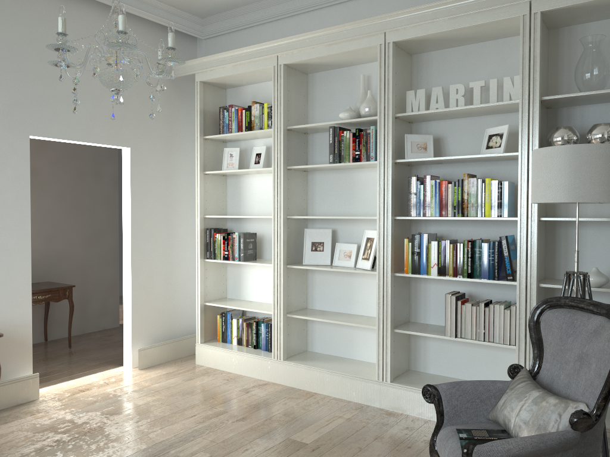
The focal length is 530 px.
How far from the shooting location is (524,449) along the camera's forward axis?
1924mm

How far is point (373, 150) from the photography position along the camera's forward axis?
3.89 meters

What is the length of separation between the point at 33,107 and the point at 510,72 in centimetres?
352

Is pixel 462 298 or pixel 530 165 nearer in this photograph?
pixel 530 165

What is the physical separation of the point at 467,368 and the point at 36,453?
2.88 meters

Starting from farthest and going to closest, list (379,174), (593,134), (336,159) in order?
(336,159), (379,174), (593,134)

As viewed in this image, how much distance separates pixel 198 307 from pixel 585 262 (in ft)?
10.6

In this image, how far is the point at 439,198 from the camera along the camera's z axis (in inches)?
143

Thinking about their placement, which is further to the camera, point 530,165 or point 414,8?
point 414,8

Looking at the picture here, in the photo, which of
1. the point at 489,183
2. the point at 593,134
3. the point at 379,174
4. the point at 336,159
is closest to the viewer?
the point at 593,134

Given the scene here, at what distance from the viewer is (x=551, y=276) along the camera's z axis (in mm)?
3509

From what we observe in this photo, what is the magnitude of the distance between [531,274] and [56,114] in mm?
3683

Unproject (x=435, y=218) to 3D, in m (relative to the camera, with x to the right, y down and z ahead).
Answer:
(0.90, -0.07, 3.62)

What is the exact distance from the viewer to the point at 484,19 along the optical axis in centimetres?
335

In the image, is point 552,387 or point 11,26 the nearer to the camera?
point 552,387

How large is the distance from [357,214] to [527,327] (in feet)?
5.31

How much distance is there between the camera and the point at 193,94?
17.6 ft

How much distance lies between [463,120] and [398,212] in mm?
807

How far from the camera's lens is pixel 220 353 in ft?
15.6

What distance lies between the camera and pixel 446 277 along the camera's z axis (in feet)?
11.8

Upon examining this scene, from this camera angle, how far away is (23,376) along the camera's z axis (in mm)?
3925

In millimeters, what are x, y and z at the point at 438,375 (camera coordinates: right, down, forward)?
(1002, 1105, 3975)

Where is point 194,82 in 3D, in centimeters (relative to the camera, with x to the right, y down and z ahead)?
(-112, -148, 536)
